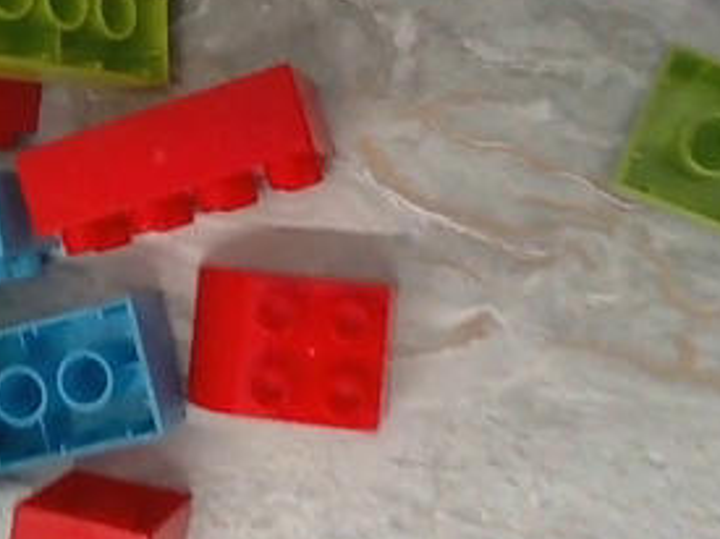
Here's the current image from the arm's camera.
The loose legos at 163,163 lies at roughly 213 mm from the camera.
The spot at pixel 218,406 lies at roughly 229 mm from the camera.
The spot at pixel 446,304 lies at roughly 238 mm from the camera.
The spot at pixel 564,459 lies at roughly 237 mm from the camera.
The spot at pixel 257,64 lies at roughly 241 mm from the camera.
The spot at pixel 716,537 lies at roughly 234 mm from the camera.
